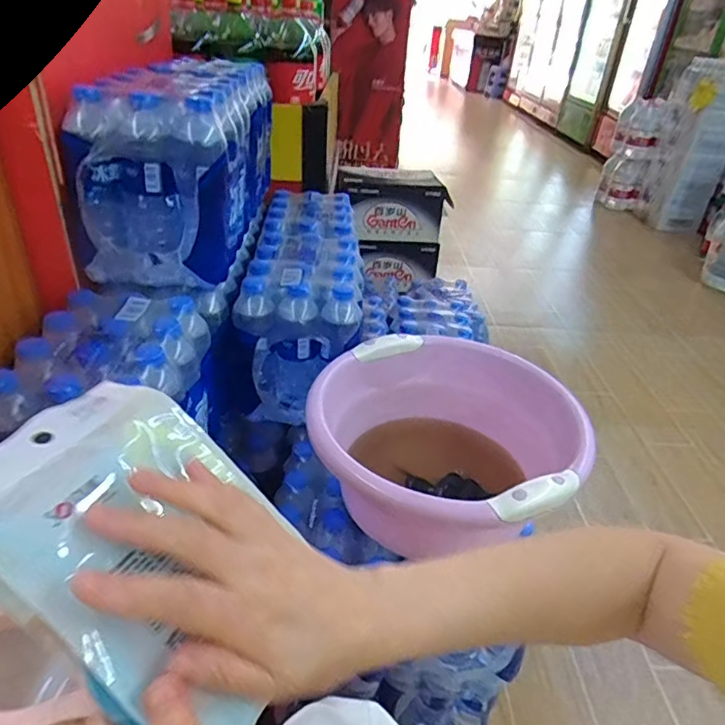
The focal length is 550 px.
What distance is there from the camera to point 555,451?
71.4 cm

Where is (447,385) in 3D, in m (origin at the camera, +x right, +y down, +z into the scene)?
(0.130, 0.035, 0.833)

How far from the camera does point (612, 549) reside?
0.366 metres

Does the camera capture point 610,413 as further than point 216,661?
Yes

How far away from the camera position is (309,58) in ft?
3.530

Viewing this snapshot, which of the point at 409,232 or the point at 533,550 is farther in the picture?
the point at 409,232

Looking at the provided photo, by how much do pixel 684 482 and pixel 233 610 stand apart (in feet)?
5.276

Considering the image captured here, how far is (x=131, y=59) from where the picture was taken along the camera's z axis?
856 mm

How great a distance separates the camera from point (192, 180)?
25.48 inches

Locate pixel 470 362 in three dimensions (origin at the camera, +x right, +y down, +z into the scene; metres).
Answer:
(0.160, 0.001, 0.814)

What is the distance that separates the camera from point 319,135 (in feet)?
3.670

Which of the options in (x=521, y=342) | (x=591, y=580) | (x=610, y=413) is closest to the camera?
(x=591, y=580)

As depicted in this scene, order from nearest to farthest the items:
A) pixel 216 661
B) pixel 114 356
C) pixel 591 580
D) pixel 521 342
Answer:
pixel 216 661 < pixel 591 580 < pixel 114 356 < pixel 521 342

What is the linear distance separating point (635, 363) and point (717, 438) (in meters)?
0.432

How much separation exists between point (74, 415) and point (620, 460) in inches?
62.24

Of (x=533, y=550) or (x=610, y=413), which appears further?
(x=610, y=413)

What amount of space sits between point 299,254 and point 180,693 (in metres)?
0.701

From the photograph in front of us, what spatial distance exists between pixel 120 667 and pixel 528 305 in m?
2.333

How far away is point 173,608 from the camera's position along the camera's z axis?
0.791ft

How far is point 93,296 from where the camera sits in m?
0.713

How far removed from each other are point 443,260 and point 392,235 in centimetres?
93.2

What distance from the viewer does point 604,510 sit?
143.3 cm

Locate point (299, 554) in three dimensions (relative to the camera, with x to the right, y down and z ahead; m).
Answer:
(-0.035, 0.105, 0.299)
